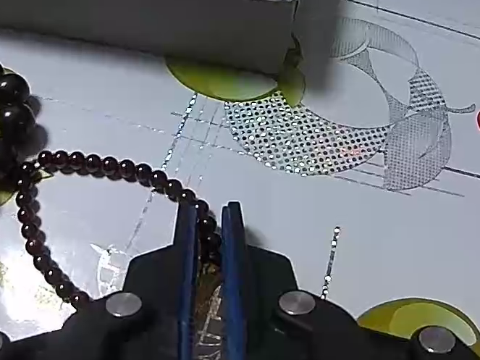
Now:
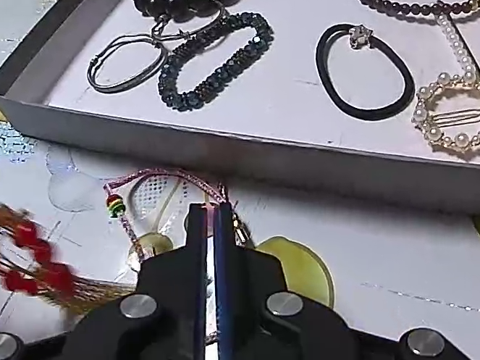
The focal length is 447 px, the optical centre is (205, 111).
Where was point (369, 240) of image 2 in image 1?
[68, 69]
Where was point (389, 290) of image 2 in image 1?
[75, 107]
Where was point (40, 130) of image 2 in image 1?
out of view
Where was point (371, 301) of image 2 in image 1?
[57, 114]
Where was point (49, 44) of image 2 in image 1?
out of view
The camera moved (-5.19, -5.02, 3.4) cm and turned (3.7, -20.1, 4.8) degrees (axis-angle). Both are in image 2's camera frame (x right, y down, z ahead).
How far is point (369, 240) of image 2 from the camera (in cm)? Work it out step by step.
In image 1: (68, 69)
Lens distortion: too large to triangulate
Depth by eye ≈ 14.9 cm
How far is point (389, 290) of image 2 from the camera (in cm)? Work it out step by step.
In image 1: (75, 107)
Lens distortion: too large to triangulate
Depth by eye ≈ 13.3 cm
